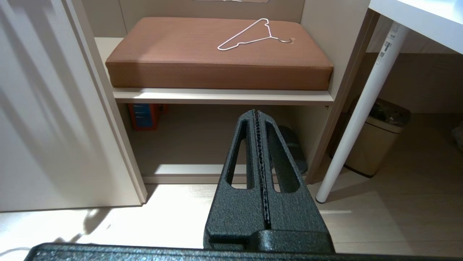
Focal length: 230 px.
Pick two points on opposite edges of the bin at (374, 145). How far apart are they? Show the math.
True size ≈ 32.2 cm
Endpoints: (360, 174), (395, 104)
Apparent size = √((395 - 360)² + (174 - 104)²) = 78 px
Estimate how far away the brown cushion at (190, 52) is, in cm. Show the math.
True size ≈ 66.3 cm
Endpoints: (113, 51), (324, 55)
Apparent size = √((324 - 113)² + (55 - 51)²) = 211 px
Distance from the camera = focal length · true size / apparent size = 230 · 66.3 / 211 = 72.3 cm
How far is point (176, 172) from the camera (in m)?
0.938
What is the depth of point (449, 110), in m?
1.387
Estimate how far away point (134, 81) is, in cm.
71.2
